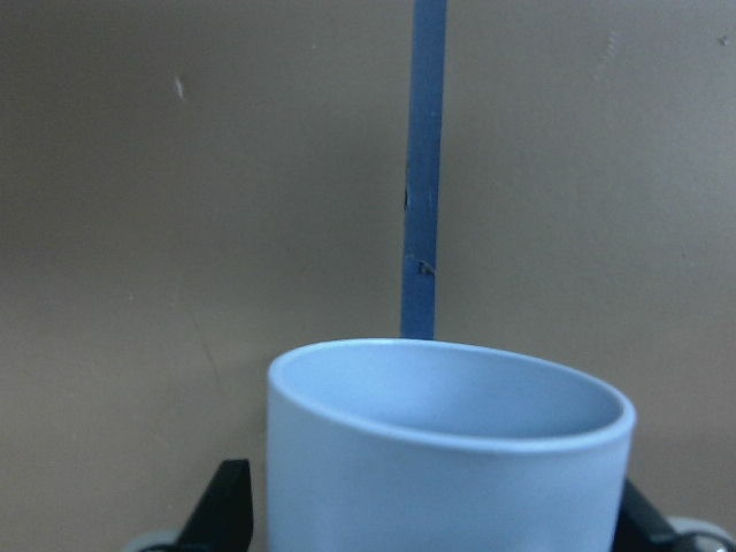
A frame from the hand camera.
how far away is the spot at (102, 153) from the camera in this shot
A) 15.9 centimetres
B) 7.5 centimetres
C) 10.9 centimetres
A

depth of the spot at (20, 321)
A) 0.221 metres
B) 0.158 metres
B

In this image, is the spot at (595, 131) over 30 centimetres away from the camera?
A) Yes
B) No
B

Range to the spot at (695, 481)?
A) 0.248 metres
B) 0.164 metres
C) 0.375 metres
B

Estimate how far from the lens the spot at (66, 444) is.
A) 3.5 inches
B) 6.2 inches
B

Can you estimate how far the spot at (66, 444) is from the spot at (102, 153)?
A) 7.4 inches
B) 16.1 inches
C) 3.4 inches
C

